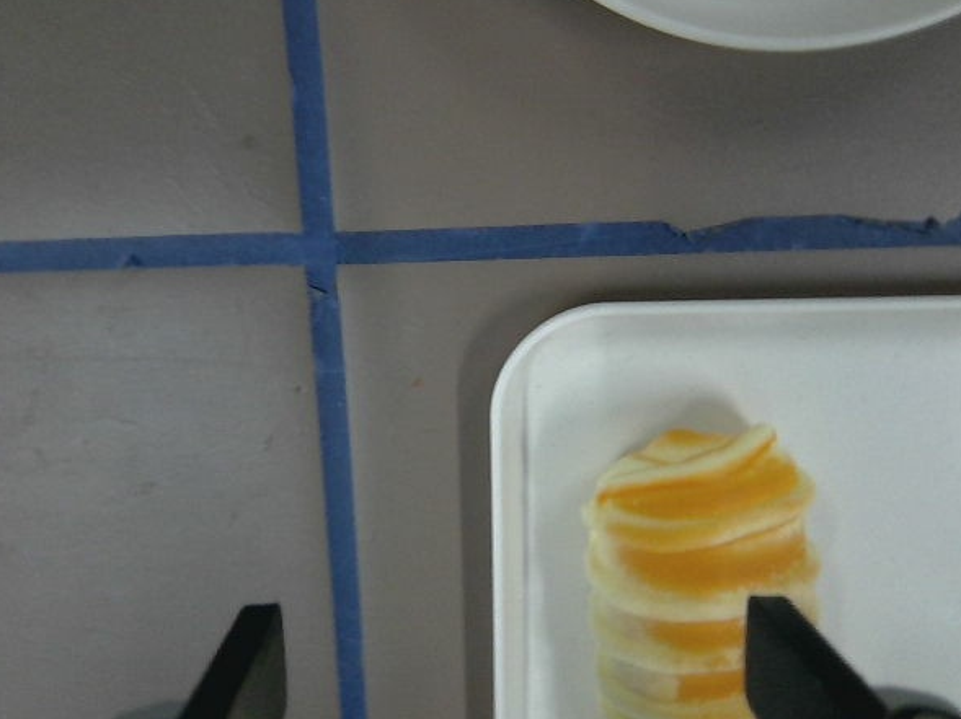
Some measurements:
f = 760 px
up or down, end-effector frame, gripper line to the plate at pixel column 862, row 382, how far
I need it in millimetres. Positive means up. 37
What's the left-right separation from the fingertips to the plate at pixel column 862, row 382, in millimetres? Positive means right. 113
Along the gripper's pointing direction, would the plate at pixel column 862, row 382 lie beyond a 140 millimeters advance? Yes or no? No.
